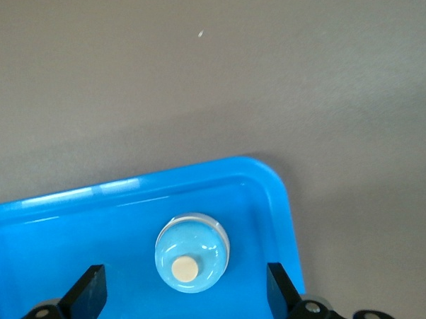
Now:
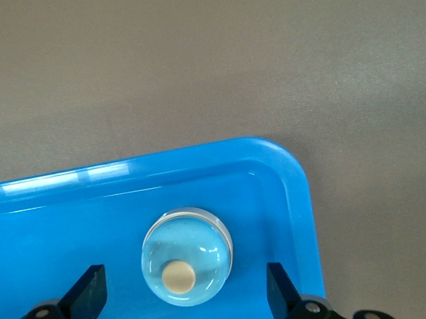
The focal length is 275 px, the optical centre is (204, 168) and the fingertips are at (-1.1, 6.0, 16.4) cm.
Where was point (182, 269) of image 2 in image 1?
[188, 263]
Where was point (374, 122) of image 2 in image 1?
[343, 140]
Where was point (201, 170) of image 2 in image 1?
[201, 183]
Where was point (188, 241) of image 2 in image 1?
[192, 240]
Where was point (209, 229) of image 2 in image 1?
[209, 231]
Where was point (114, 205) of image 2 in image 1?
[128, 212]
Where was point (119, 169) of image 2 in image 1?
[132, 184]
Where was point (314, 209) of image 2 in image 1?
[293, 212]
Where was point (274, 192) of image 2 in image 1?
[261, 199]
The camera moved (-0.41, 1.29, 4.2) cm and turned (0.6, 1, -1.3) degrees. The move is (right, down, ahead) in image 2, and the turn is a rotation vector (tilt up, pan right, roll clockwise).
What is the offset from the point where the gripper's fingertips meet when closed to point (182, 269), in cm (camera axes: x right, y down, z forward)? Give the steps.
Match in image 1: (188, 263)
Lens distortion: small
With the camera's turn undone = (188, 263) rotated by (-0.6, -1, 1.3) degrees = (181, 266)
Shift in y = 266 − 269 = -3 px, too small to triangulate
Estimated depth ≈ 15.9 cm
Right of the camera = (x − centre x) × depth / focal length = (182 − 204) × 15.9 / 275 = -1.3 cm
Down from the camera = (y − centre y) × depth / focal length = (269 − 168) × 15.9 / 275 = 5.8 cm
From the fingertips = (right, down, depth) − fingertips = (-1.3, 5.8, 15.9) − (-1.1, 6.0, 16.4) = (-0.2, -0.2, -0.5) cm
Is that point where the fingertips would close? yes
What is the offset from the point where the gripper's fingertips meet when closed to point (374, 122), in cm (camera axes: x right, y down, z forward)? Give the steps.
Match in image 1: (343, 140)
Lens distortion: small
With the camera's turn undone = (343, 140) rotated by (-0.6, -1, 1.3) degrees = (337, 146)
Shift in x = 337 − 374 = -37 px
Pixels from centre = 337 − 204 = 133 px
Depth = (focal length × move right − pixels from centre × move ahead) / shift = (275 × (-0.41) − 133 × 4.2) / (-37) = (-112.75 − 558.6) / (-37) = -671.35 / (-37) = 18.1 cm
Right of the camera ≈ 11.3 cm
Down from the camera ≈ -3.1 cm
From the fingertips = (right, down, depth) − fingertips = (11.3, -3.1, 18.1) − (-1.1, 6.0, 16.4) = (12.4, -9.1, 1.7) cm
Is that point where the fingertips would close? no
